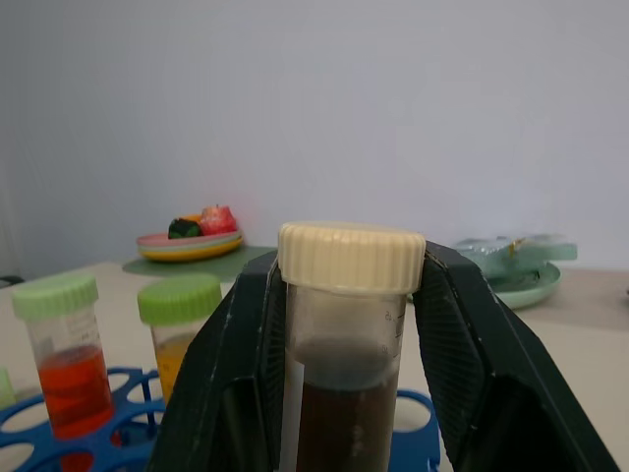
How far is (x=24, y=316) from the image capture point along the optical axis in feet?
0.586

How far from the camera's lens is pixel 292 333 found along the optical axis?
8.3 cm

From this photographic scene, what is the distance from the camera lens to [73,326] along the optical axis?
192mm

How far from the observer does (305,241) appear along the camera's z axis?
7.9cm

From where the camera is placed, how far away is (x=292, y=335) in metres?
0.083

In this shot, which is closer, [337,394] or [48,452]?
[337,394]

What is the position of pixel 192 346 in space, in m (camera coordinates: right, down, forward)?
(-0.019, 0.019, 0.065)

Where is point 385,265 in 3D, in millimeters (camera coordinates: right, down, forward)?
(16, 6, 77)

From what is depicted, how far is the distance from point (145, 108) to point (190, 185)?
19.2 centimetres

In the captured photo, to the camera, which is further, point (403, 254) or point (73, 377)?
point (73, 377)

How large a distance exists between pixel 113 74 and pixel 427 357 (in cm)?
96.9

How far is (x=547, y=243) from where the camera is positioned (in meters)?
0.416

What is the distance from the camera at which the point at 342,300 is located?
78mm

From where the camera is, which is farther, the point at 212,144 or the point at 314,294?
the point at 212,144

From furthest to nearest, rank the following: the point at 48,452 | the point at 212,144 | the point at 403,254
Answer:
1. the point at 212,144
2. the point at 48,452
3. the point at 403,254

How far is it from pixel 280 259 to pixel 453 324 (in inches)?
1.45

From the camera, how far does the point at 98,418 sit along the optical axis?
19.8cm

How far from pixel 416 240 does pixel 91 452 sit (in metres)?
0.186

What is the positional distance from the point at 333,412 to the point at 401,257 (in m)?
0.036

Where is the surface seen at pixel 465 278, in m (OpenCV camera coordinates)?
(0.030, 0.008, 0.072)

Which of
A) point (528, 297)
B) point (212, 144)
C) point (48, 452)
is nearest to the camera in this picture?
point (48, 452)

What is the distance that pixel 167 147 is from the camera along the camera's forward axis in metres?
0.836

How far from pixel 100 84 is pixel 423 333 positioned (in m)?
0.995
